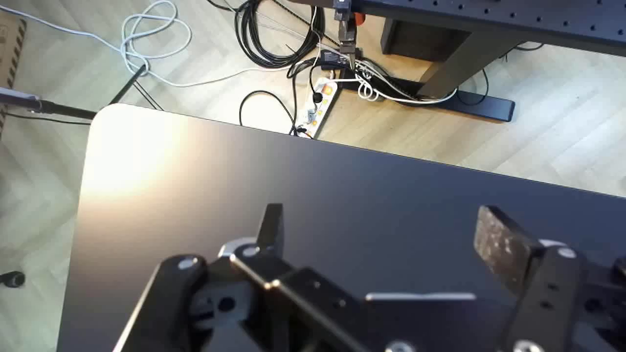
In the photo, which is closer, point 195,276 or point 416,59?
point 195,276

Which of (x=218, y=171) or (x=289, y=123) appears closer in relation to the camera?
(x=218, y=171)

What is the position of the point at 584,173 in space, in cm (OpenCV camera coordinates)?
(122.2, -1.8, 162.7)

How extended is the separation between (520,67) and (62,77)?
231.4 cm

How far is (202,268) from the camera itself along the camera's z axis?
105 millimetres

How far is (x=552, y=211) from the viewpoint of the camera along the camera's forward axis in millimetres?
521

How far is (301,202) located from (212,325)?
46.0 centimetres

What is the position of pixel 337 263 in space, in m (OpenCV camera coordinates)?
(0.036, 0.134, 0.559)

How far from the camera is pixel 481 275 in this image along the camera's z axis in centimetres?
53.6

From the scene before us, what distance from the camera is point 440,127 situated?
66.49 inches

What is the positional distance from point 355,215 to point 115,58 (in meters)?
1.872

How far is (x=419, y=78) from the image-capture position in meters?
1.728

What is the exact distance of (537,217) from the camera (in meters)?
0.524

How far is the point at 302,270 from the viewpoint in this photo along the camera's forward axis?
3.79 inches

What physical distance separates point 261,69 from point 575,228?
61.45 inches

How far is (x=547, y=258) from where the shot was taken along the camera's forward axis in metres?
0.114

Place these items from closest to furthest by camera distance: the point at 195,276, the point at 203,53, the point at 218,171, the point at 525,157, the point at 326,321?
the point at 326,321, the point at 195,276, the point at 218,171, the point at 525,157, the point at 203,53

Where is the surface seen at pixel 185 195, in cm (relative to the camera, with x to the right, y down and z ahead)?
(-21.0, 2.9, 58.3)

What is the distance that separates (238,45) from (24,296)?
70.70 inches

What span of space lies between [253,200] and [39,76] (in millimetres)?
2044

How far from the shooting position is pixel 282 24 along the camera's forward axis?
178.1cm

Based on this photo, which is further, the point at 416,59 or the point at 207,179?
the point at 416,59

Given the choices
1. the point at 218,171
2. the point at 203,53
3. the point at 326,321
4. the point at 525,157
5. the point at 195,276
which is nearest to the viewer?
the point at 326,321
